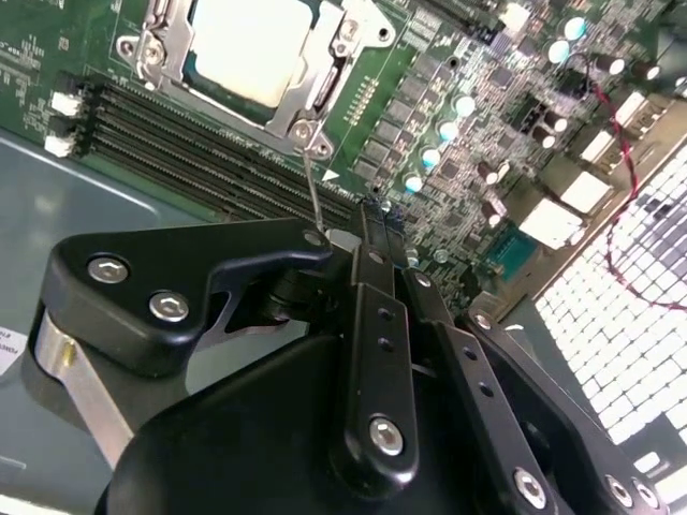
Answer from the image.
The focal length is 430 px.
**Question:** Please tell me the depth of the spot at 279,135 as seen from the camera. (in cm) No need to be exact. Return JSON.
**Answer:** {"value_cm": 19}

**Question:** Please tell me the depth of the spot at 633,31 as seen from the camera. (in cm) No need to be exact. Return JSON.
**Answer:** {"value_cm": 17}

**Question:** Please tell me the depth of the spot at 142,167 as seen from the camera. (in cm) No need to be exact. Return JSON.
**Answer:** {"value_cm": 21}

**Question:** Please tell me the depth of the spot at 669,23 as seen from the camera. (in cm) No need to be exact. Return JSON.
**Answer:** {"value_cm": 17}

